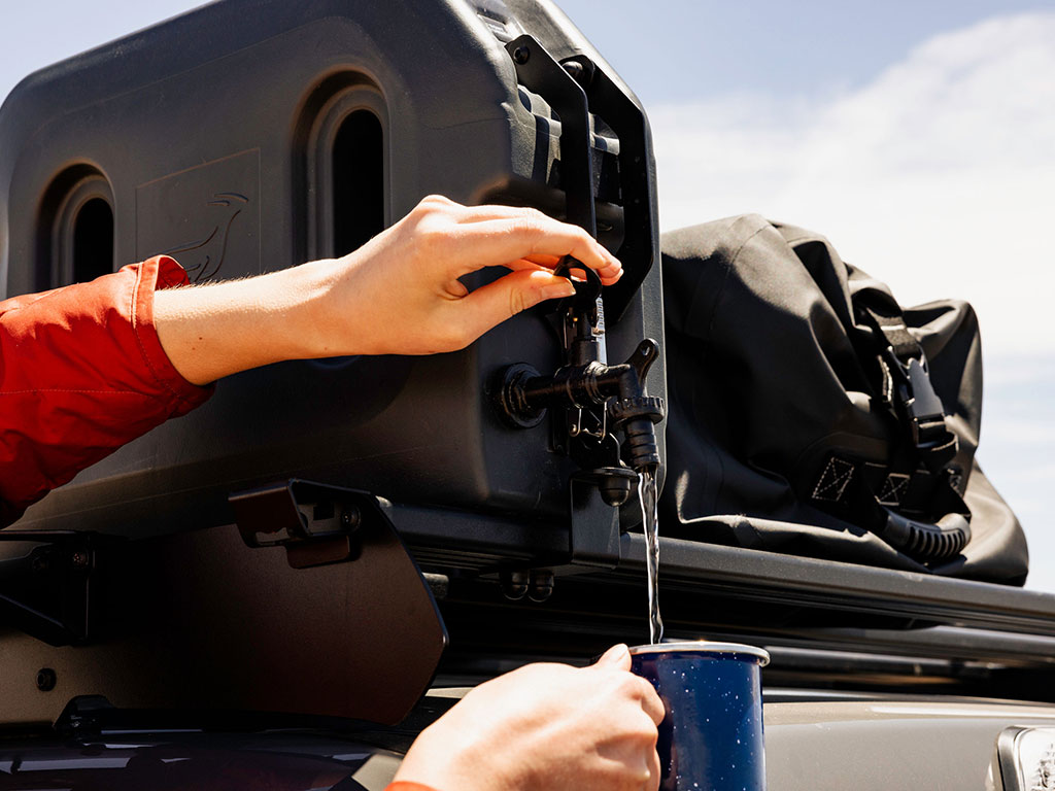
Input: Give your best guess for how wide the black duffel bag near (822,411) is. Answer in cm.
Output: 26.5 centimetres
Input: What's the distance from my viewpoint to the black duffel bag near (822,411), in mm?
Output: 1529 millimetres
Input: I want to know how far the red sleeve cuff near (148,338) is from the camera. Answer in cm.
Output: 118.9 centimetres
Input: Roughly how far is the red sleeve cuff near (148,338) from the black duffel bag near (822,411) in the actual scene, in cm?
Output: 56.9 centimetres
